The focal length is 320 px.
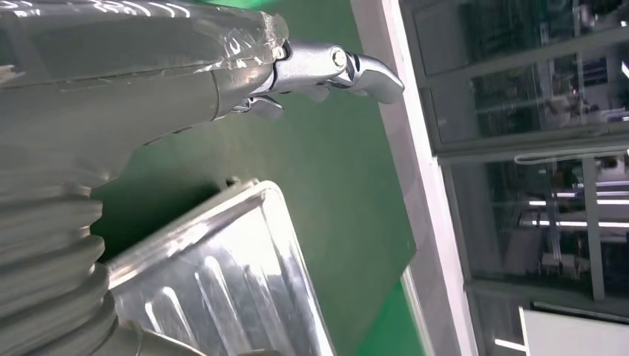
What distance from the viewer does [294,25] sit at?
0.50 metres

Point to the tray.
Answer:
(223,282)

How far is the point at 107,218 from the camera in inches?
11.93

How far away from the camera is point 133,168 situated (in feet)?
1.06

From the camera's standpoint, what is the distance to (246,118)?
435mm
